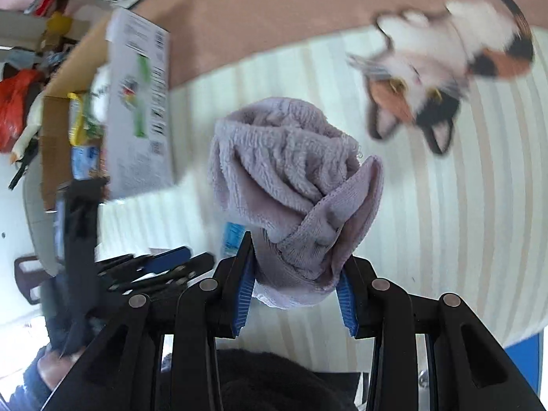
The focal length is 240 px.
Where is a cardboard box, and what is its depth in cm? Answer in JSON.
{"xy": [138, 106], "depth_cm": 24.7}
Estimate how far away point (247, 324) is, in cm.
31.3
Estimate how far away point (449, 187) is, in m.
0.225
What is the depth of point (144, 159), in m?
0.255
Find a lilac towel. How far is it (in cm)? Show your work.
Position in the image: (291, 173)
Endpoints: (235, 222), (381, 165)
Size in pixels = √((381 − 235)² + (222 − 165)²) = 157 px
Actual size ≈ 5.6 cm
Distance from the camera = focal length × actual size ÷ size in pixels = 240 × 5.6 ÷ 157 = 8.6 cm
